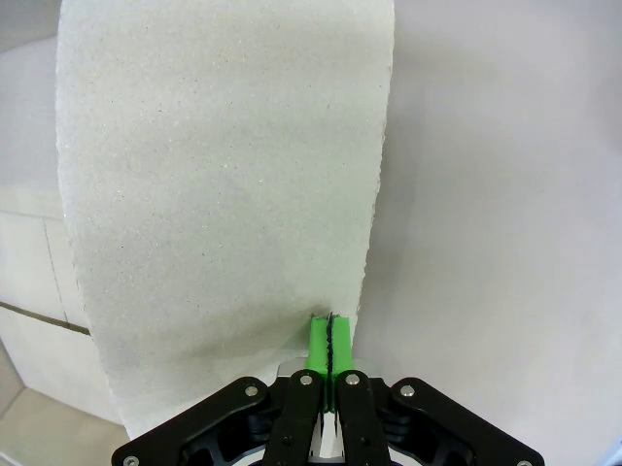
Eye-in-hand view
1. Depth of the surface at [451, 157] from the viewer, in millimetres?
169
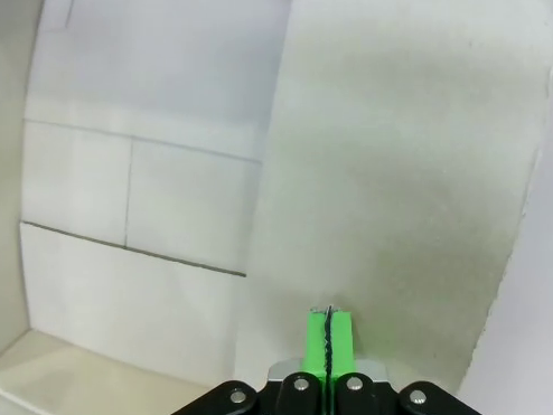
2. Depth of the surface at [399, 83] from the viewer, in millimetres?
160
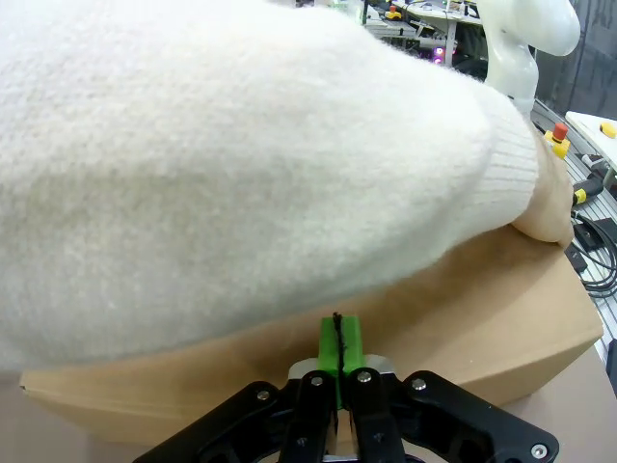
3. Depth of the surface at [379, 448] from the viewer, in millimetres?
69
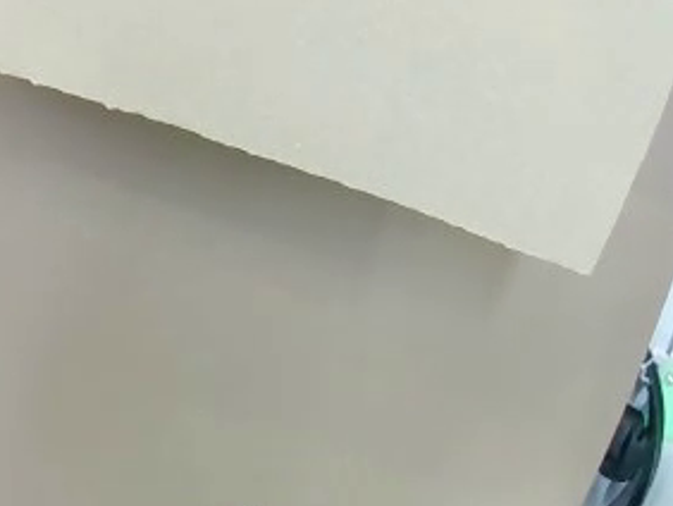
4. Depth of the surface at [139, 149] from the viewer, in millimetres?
387
